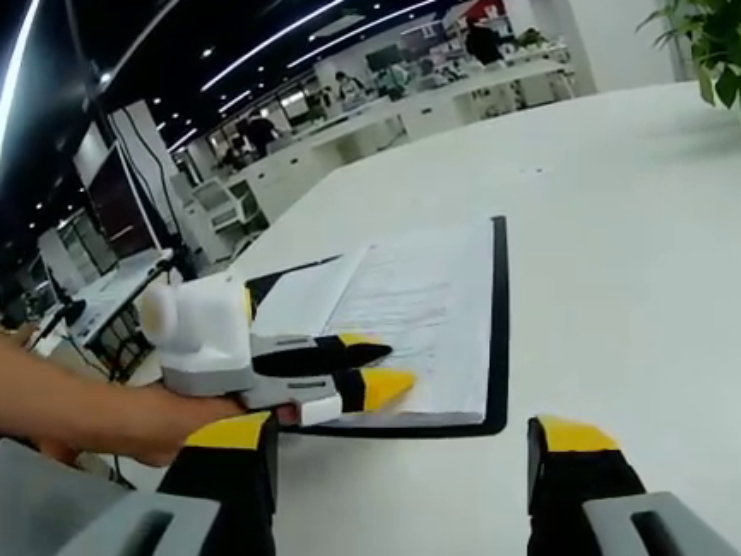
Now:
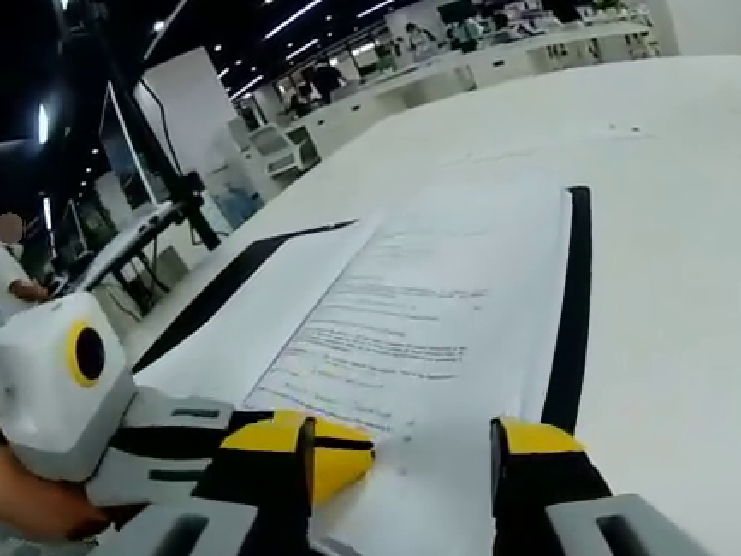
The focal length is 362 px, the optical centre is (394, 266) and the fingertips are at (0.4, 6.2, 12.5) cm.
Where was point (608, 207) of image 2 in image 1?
[523, 238]
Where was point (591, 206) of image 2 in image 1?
[507, 231]
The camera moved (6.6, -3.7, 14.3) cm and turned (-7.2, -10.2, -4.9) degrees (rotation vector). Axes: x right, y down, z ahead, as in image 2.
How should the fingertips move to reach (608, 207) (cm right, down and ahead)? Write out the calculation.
Match in image 1: (523, 238)
Lens distortion: too large to triangulate
Estimated depth ≈ 24.4 cm
Right of the camera ≈ 16.6 cm
Down from the camera ≈ -4.6 cm
Offset = (right, down, depth) - fingertips = (16.6, -4.6, 24.4) - (0.4, 6.2, 12.5) = (16.2, -10.8, 11.9) cm
Between the fingers? no
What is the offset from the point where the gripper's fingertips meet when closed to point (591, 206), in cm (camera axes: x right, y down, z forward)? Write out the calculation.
Match in image 1: (507, 231)
Lens distortion: too large to triangulate
Estimated depth ≈ 25.6 cm
Right of the camera ≈ 15.7 cm
Down from the camera ≈ -4.8 cm
Offset = (right, down, depth) - fingertips = (15.7, -4.8, 25.6) - (0.4, 6.2, 12.5) = (15.3, -11.0, 13.1) cm
Between the fingers? no
